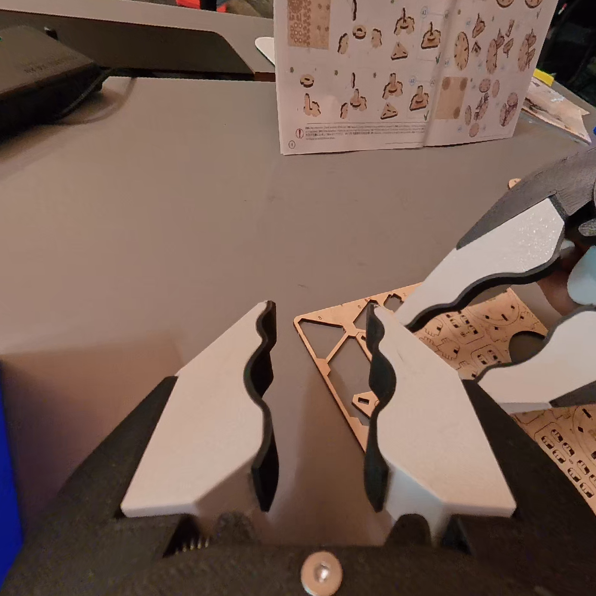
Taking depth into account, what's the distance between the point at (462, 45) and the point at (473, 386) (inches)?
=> About 16.2 in.
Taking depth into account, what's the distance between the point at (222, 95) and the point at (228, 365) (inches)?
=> About 13.9 in.
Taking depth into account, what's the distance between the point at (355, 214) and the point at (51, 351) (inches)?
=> About 8.9 in.
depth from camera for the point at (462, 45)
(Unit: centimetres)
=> Somewhere near 36.7 cm.
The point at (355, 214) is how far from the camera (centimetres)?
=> The depth is 29.7 cm.
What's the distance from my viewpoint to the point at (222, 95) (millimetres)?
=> About 373 mm.
